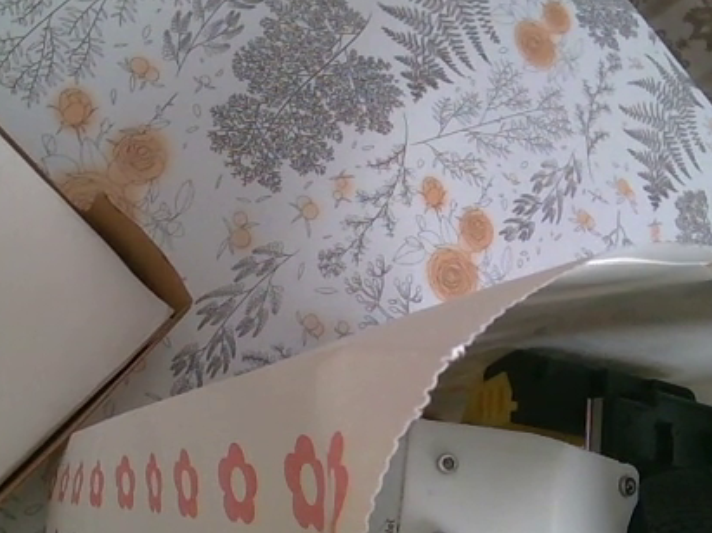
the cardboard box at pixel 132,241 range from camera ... 28.8 cm
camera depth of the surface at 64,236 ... 28.2 cm
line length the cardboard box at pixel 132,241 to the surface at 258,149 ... 12.4 cm
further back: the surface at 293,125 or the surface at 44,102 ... The surface at 293,125
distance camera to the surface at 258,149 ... 39.2 cm
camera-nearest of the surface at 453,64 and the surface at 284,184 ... The surface at 284,184
